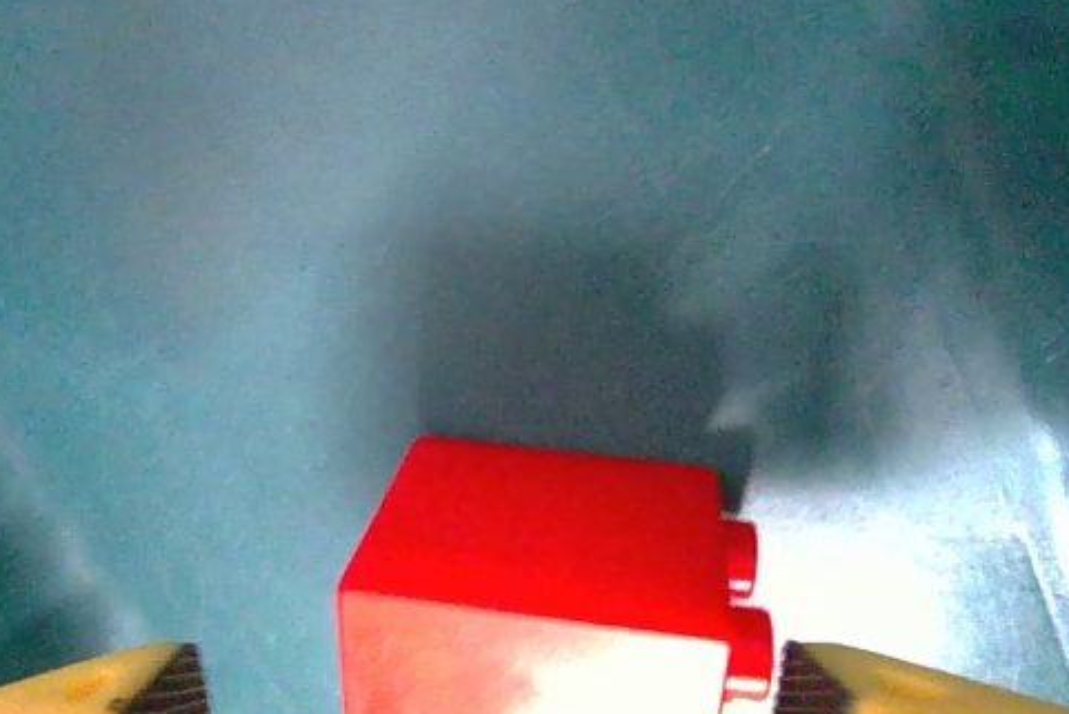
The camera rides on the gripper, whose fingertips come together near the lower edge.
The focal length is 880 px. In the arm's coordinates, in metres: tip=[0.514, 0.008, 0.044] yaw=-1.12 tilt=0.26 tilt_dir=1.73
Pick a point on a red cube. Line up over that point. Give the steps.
Red cube: pixel (547, 646)
Where the gripper would land: (493, 686)
Offset right in the picture ~ 0.006 m
Offset up in the picture ~ 0.010 m
Picture right, in the arm's axes = (cos(yaw), sin(yaw)) = (cos(-1.12), sin(-1.12)) = (0.436, -0.900)
Picture up, in the arm's axes = (-sin(yaw), cos(yaw)) = (0.900, 0.436)
Move = offset right * picture right + offset up * picture up = 0.006 * (0.436, -0.900) + 0.010 * (0.900, 0.436) = (0.012, -0.001) m
Goal = tip + move = (0.514, 0.008) + (0.012, -0.001) = (0.526, 0.007) m
Distance to move = sqrt(0.012**2 + (-0.001)**2) = 0.012 m
Lined up before the move (within 0.02 m)? 0.012 < 0.02, so yes
